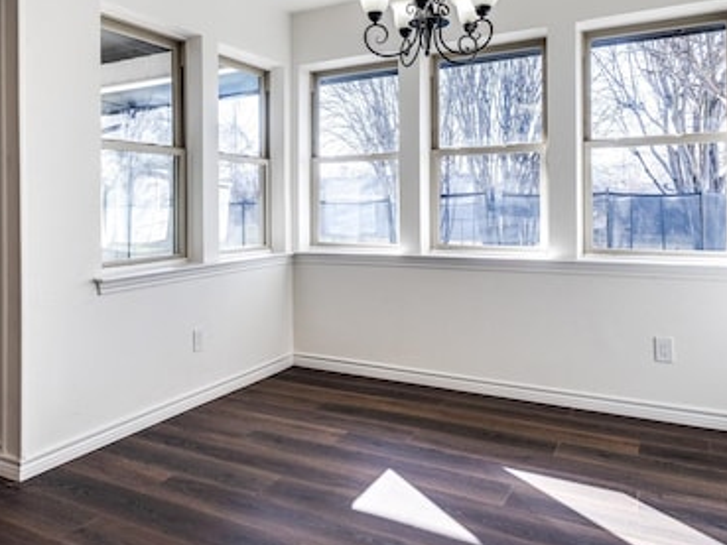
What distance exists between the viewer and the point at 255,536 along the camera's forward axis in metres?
2.33

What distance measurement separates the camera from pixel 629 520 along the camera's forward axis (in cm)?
256

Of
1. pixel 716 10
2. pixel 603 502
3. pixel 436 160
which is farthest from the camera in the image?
pixel 436 160

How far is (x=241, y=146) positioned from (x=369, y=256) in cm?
114

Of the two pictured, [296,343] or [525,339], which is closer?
[525,339]

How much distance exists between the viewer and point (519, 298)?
3.94m

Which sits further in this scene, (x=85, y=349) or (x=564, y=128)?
(x=564, y=128)

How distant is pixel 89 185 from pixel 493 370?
2.58m

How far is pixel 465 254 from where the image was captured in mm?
4093

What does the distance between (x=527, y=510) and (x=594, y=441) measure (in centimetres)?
91

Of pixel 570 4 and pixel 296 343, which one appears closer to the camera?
pixel 570 4

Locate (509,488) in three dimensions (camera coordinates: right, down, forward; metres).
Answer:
(0.58, 0.88, 2.79)

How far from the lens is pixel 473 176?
4.12 meters

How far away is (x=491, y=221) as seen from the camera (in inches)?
161

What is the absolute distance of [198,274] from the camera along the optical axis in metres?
3.71

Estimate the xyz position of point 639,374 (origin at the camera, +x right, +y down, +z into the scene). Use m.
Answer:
(1.47, 0.54, 3.71)

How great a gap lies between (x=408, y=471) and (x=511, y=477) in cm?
43

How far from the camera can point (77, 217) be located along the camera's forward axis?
9.49 ft

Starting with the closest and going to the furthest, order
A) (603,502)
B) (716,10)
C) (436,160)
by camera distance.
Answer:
(603,502), (716,10), (436,160)

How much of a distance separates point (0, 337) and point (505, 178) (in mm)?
2933

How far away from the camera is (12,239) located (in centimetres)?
264

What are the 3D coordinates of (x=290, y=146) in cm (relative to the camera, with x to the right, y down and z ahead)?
(-53, -91, 449)

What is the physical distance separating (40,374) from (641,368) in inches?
121
